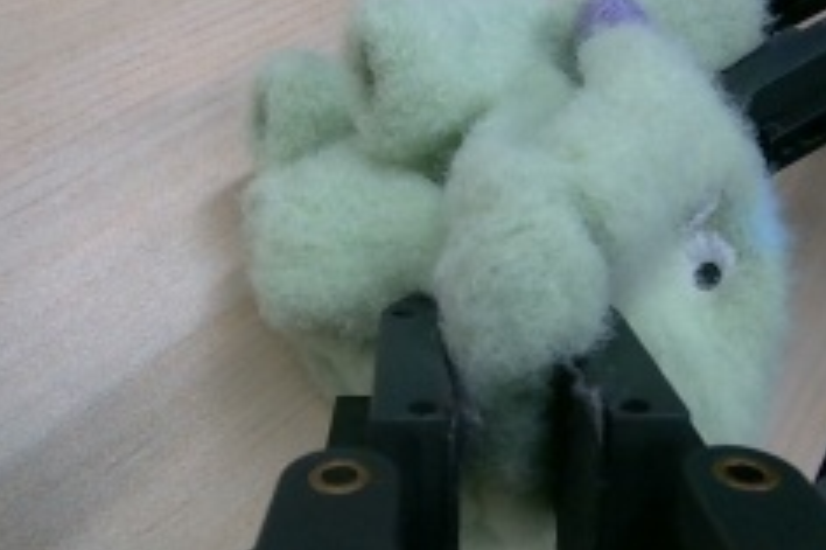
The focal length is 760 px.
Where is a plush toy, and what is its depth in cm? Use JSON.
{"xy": [509, 162], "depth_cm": 8.5}
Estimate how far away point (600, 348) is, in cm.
8.4
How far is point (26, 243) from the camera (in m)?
0.116
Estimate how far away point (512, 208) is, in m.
0.082
